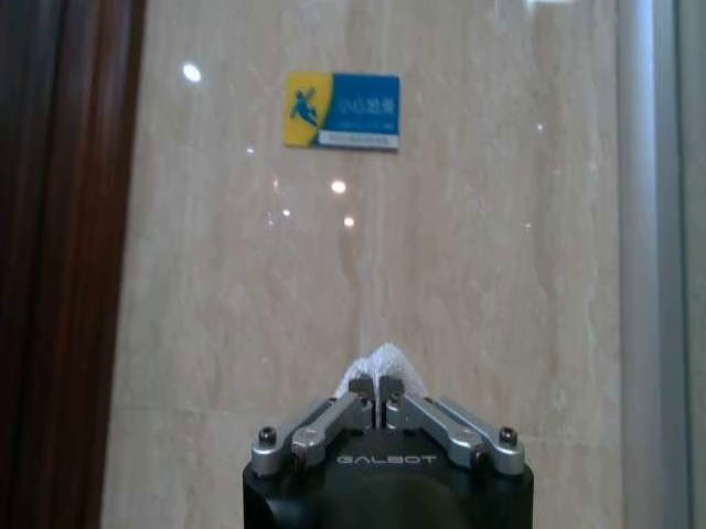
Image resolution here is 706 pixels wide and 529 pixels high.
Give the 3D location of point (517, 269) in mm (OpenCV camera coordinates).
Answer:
(165, 0, 364)

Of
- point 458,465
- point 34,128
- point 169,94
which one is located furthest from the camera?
point 34,128

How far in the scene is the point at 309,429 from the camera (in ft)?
0.447

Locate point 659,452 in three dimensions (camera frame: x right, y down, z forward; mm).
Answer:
(271, 124, 315)

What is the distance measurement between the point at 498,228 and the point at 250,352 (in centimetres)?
27.2

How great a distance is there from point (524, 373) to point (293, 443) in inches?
11.69

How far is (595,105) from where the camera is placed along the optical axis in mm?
379

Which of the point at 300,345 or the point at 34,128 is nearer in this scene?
the point at 300,345

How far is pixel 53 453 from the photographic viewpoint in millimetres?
342

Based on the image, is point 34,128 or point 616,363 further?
point 34,128

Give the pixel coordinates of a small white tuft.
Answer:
(382,359)

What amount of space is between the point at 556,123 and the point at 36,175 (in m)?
0.669

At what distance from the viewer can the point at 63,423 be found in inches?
13.50

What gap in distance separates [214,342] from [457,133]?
0.303 metres

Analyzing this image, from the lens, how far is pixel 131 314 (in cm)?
36.8

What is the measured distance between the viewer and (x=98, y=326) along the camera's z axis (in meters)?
0.347

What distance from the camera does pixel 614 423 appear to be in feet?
1.140

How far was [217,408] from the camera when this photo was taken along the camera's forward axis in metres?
0.357

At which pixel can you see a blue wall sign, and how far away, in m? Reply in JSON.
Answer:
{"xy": [342, 109], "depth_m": 0.383}
